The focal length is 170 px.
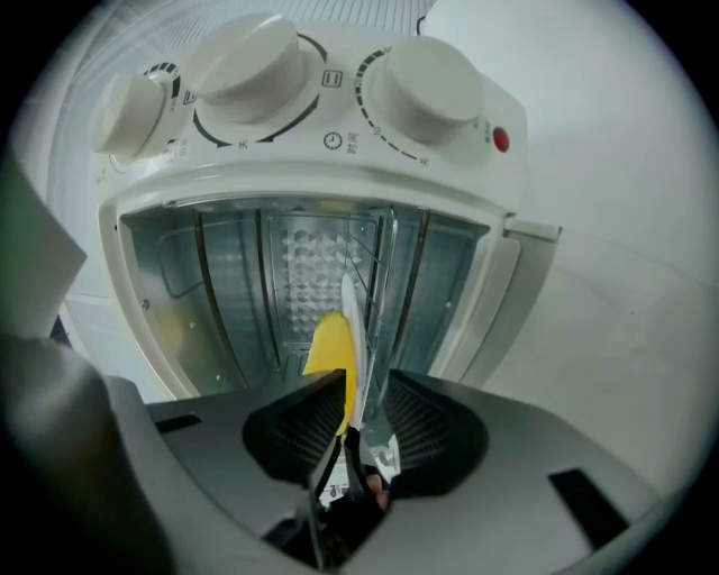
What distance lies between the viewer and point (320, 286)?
33.3cm

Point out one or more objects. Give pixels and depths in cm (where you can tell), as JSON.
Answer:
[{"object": "small red lamp", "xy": [499, 139]}, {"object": "biggest", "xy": [249, 56]}, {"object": "white microwave", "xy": [302, 169], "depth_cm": 5.1}]

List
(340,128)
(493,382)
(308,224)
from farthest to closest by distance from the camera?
(308,224) → (493,382) → (340,128)

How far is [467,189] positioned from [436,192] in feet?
0.049

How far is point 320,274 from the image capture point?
0.320m

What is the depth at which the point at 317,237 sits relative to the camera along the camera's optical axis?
0.923 ft

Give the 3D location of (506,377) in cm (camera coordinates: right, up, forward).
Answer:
(10.5, -6.7, 9.2)

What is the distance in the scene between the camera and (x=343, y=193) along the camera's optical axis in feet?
0.200

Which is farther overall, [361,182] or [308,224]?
[308,224]

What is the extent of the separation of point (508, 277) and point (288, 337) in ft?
1.279

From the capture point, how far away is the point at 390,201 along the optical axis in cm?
6.6

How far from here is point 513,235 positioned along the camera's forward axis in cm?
7.2

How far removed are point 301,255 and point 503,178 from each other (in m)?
0.291

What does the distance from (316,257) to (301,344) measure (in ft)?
0.667

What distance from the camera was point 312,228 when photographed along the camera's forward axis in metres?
0.270

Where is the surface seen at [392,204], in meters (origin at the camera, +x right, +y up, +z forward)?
(0.014, 0.035, 0.069)

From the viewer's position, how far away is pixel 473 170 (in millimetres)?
57

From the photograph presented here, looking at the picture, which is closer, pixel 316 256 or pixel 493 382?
pixel 493 382
